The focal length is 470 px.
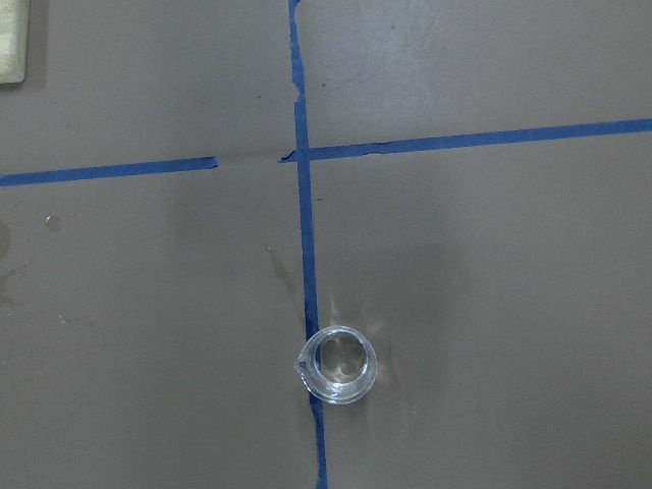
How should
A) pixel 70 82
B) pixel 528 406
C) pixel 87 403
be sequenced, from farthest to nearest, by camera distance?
1. pixel 70 82
2. pixel 87 403
3. pixel 528 406

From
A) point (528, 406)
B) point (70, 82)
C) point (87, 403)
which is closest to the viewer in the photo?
point (528, 406)

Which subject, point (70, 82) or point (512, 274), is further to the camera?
point (70, 82)

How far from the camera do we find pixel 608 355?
349 millimetres

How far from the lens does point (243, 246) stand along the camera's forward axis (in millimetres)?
378

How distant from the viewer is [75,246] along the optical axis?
1.271 feet

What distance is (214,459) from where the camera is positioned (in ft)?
1.183

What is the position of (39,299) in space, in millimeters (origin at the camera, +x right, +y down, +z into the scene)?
(-236, 46, 385)

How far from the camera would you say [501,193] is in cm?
36.8

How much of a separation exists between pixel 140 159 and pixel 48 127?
0.087 metres

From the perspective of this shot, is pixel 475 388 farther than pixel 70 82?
No

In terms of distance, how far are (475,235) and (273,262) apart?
0.522 feet

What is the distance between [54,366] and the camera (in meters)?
0.378

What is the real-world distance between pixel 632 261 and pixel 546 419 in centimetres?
13.5

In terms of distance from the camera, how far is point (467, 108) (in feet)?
1.237

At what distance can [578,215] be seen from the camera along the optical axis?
362 millimetres

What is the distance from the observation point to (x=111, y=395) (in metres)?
0.372

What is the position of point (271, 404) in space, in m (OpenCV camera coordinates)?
(-0.043, 0.125, 0.362)

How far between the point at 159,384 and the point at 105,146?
0.662 feet

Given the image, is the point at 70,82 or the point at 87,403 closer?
the point at 87,403

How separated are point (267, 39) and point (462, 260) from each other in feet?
0.796

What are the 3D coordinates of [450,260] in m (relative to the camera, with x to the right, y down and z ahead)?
(0.096, 0.013, 0.365)

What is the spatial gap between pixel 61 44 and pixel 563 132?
42.7 cm
